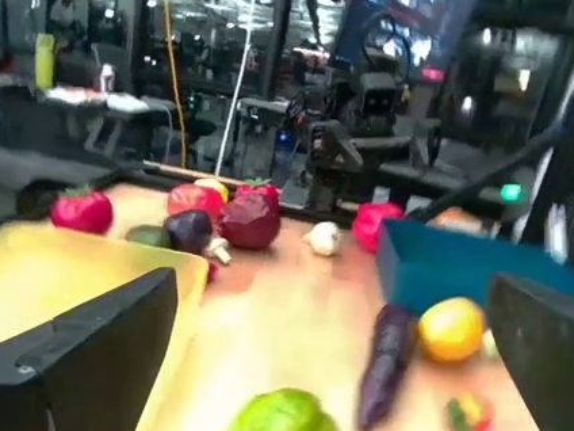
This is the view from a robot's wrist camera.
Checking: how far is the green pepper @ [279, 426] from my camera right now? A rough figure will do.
about 10 inches
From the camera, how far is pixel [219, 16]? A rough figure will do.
about 124 inches
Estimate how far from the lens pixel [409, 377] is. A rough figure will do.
about 16 inches
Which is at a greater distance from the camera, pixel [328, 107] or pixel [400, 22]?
pixel [400, 22]
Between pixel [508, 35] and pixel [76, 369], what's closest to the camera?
pixel [76, 369]
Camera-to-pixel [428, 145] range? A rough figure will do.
about 22 inches
